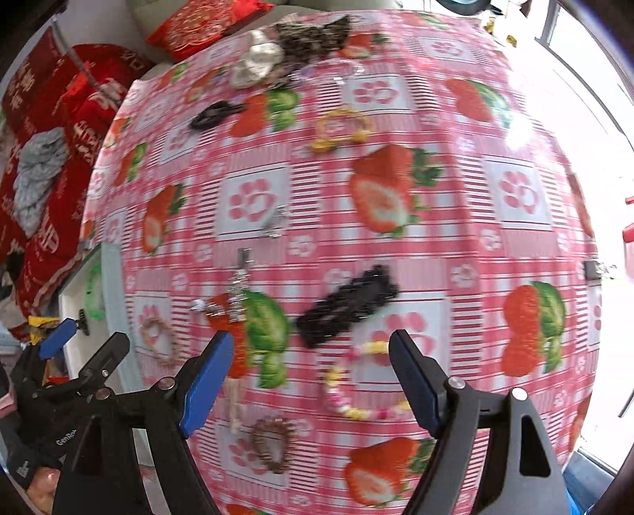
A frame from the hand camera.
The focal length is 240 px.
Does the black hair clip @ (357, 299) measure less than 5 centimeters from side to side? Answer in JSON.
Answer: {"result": true}
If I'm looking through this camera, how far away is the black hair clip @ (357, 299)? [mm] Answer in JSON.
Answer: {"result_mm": 169}
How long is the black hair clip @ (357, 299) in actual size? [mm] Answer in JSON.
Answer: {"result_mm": 79}
